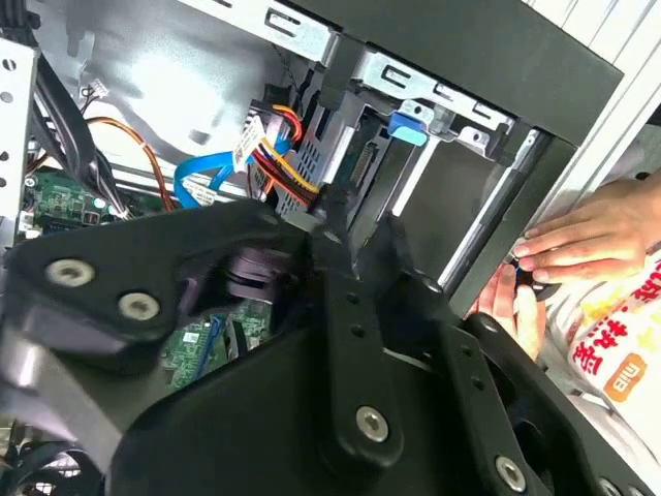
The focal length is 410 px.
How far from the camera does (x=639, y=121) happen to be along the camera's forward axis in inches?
17.15

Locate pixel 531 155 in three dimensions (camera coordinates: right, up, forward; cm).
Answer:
(9.7, 4.3, 19.5)

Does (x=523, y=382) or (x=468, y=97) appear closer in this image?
(x=523, y=382)

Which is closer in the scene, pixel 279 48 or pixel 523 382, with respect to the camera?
pixel 523 382

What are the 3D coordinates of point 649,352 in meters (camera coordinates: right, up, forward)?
(0.462, -0.154, 0.584)

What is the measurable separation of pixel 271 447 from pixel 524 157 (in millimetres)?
185

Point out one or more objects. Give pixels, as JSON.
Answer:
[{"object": "case wall", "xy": [591, 143]}, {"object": "light blue cable", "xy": [206, 162]}]

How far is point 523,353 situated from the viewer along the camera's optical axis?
11.1 centimetres

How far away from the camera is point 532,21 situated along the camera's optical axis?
15.6 centimetres

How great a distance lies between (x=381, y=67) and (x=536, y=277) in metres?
0.366

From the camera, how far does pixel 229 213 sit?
4.11 inches

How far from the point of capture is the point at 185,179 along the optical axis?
26.5 cm

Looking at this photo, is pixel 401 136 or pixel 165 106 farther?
pixel 165 106

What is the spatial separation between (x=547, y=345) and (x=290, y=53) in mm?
690

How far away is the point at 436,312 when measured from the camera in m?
0.120

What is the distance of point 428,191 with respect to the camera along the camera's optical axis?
0.277 metres

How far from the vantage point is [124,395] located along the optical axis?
6.3 cm

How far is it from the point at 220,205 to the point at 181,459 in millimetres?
65
